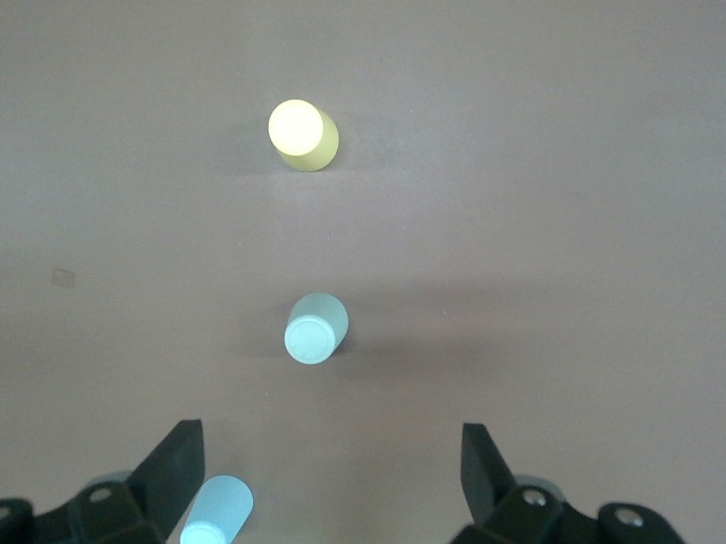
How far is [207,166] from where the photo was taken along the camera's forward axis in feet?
1.766

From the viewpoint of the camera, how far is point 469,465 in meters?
0.142

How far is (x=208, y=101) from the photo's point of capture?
527 millimetres

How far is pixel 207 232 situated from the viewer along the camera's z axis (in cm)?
55.0

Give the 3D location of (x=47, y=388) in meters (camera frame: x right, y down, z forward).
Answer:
(-0.430, 0.155, 0.586)

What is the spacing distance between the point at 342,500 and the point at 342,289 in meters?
0.294

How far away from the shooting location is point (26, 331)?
0.576 m

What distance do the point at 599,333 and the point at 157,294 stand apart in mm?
567

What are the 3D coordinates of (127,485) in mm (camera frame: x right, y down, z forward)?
(-64, 57, 117)

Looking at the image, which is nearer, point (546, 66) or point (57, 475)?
point (546, 66)

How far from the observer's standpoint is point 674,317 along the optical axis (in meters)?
0.547

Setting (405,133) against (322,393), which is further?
(322,393)

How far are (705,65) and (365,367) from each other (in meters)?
0.539

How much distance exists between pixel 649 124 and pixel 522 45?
0.582 ft

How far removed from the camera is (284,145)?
1.471ft

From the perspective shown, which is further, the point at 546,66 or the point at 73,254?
the point at 73,254

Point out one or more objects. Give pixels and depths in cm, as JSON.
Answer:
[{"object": "yellow cup", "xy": [302, 135], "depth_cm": 44.5}]

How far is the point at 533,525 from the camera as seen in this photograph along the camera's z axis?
0.095m
